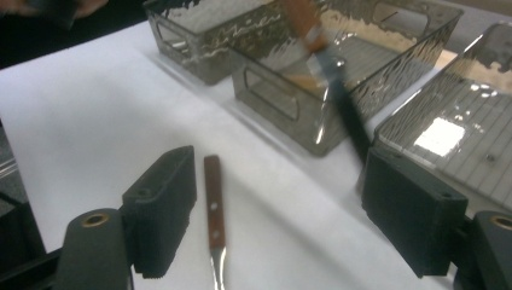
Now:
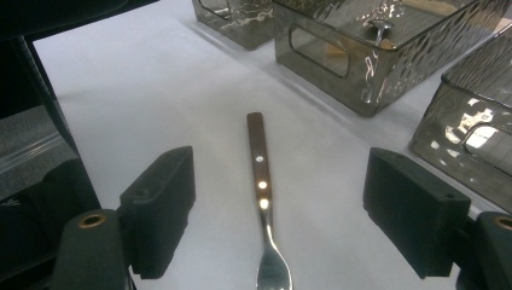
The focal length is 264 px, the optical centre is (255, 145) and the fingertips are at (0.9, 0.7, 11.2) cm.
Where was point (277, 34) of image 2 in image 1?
[233, 72]
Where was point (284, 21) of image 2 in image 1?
[238, 63]
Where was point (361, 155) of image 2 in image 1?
[312, 197]
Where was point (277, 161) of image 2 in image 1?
[232, 205]
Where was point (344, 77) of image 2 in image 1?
[295, 120]
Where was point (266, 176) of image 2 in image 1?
[218, 226]
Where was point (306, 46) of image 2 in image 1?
[259, 85]
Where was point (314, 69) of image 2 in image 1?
[269, 109]
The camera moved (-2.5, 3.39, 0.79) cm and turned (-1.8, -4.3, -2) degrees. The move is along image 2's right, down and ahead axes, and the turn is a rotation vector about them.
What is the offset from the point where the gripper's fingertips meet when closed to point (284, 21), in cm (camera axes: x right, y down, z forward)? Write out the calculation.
In image 1: (238, 63)
Lens distortion: small
Without the rotation = (238, 63) rotated by (1.8, 4.3, 2) degrees = (261, 54)
Parallax in y = 54 - 21 = 33 px
Pixels from centre = 54 - 145 = -91 px
Depth = (focal length * move down - pixels from centre * move ahead) / parallax = (264 * 3.39 - (-91) * 0.79) / 33 = (894.96 - (-71.89)) / 33 = 966.85 / 33 = 29.3 cm
Right of the camera = (x - centre x) * depth / focal length = (284 - 255) * 29.3 / 264 = 3.2 cm
Down from the camera = (y - centre y) * depth / focal length = (21 - 145) * 29.3 / 264 = -13.8 cm
From the fingertips = (right, down, depth) - fingertips = (3.2, -13.8, 29.3) - (0.9, 0.7, 11.2) = (2.3, -14.5, 18.1) cm
If I closed now, would that point be between the fingertips? no
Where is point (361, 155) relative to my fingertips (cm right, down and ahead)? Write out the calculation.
In image 1: (312, 197)
Lens distortion: small
Without the rotation = (312, 197) rotated by (1.8, 4.3, 2) degrees = (331, 192)
Parallax in y = 192 - 155 = 37 px
Pixels from centre = 192 - 145 = 47 px
Depth = (focal length * move down - pixels from centre * move ahead) / parallax = (264 * 3.39 - 47 * 0.79) / 37 = (894.96 - 37.13) / 37 = 857.83 / 37 = 23.2 cm
Right of the camera = (x - centre x) * depth / focal length = (361 - 255) * 23.2 / 264 = 9.3 cm
Down from the camera = (y - centre y) * depth / focal length = (155 - 145) * 23.2 / 264 = 0.9 cm
From the fingertips = (right, down, depth) - fingertips = (9.3, 0.9, 23.2) - (0.9, 0.7, 11.2) = (8.4, 0.2, 12.0) cm
If I closed now, would that point be between the fingertips? no
